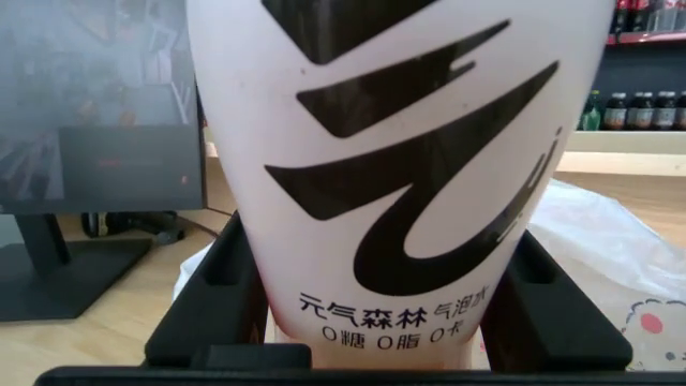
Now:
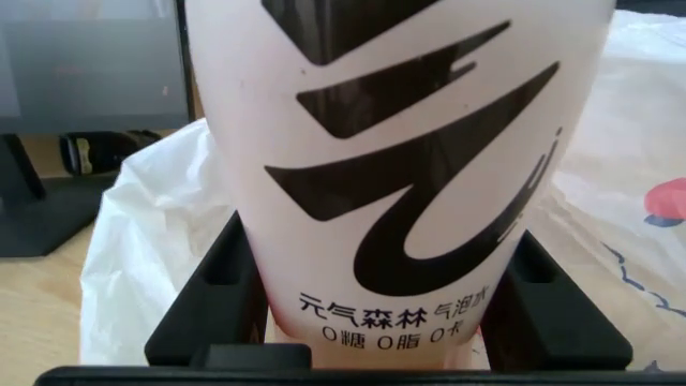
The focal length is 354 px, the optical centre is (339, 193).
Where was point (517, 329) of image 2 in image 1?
on the gripper
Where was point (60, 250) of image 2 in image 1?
[88, 313]
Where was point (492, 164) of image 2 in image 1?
on the gripper
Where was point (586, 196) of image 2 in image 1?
hidden
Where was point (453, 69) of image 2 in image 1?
on the gripper
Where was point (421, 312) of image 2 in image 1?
on the gripper
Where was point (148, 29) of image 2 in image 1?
[173, 132]
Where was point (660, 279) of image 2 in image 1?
hidden
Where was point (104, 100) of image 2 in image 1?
[134, 186]
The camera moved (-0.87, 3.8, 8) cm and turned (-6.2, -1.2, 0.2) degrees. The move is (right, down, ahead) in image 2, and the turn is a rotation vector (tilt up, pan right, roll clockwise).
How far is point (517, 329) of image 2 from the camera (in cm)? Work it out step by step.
In image 1: it moves with the camera, so can't triangulate
Estimated depth ~ 7.6 cm
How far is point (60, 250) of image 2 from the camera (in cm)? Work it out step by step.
In image 1: (88, 313)
Lens distortion: small
With the camera's turn undone = (88, 313) rotated by (6.2, 1.2, -0.2) degrees = (107, 271)
Disparity in x = 107 - 60 = 47 px
Pixels from centre = 107 - 339 = -232 px
Depth = (focal length * move right - pixels from centre * move ahead) / disparity = (354 * (-0.87) - (-232) * 8) / 47 = (-307.98 - (-1856)) / 47 = 1548.02 / 47 = 32.9 cm
